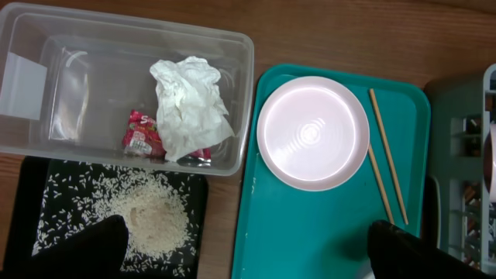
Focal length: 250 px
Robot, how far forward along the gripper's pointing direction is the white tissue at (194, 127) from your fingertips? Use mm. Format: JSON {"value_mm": 275}
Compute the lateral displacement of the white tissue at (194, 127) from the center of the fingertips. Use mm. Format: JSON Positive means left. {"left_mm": 81}
